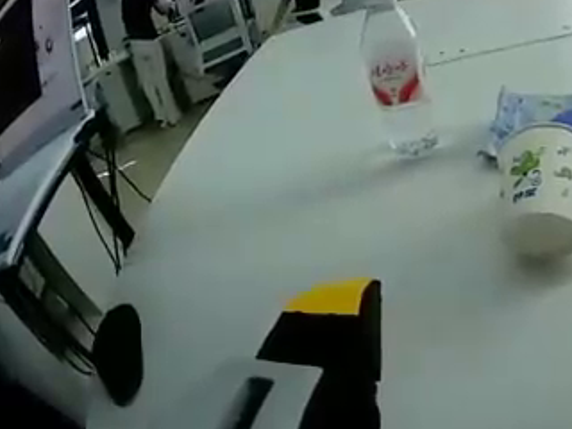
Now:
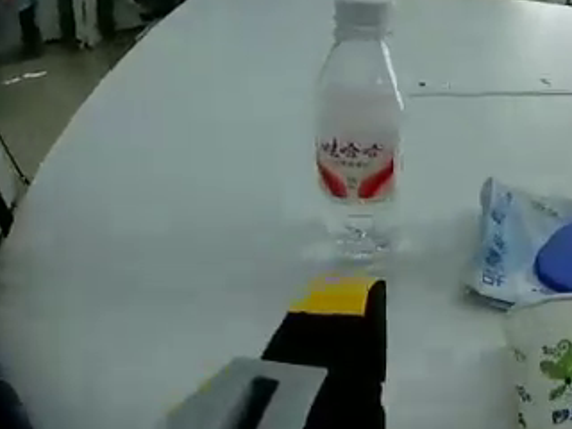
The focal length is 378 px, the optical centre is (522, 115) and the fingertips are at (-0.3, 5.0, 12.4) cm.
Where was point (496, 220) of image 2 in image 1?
[506, 112]
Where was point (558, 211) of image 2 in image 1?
[562, 104]
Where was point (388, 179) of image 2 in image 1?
[417, 87]
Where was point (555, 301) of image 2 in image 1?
[523, 131]
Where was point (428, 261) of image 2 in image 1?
[458, 151]
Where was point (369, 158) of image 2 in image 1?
[400, 72]
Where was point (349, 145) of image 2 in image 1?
[386, 66]
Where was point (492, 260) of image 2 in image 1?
[502, 136]
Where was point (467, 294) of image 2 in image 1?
[481, 161]
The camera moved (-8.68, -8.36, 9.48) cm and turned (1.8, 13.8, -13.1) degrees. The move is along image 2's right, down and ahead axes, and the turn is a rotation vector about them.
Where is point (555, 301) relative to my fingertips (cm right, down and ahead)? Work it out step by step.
Match in image 1: (523, 131)
Lens distortion: too large to triangulate
Depth by eye ~ 17.9 cm
Right of the camera ~ 1.7 cm
Down from the camera ~ 9.6 cm
From the fingertips = (right, down, depth) - fingertips = (1.7, 9.6, 17.9) - (-0.3, 5.0, 12.4) = (2.0, 4.6, 5.5) cm
Is that point where the fingertips would close? no
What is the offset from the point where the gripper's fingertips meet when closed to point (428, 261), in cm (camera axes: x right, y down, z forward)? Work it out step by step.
Match in image 1: (458, 151)
Lens distortion: too large to triangulate
Depth by eye ~ 25.1 cm
Right of the camera ~ -6.7 cm
Down from the camera ~ 10.5 cm
From the fingertips = (right, down, depth) - fingertips = (-6.7, 10.5, 25.1) - (-0.3, 5.0, 12.4) = (-6.4, 5.5, 12.7) cm
Is that point where the fingertips would close? no
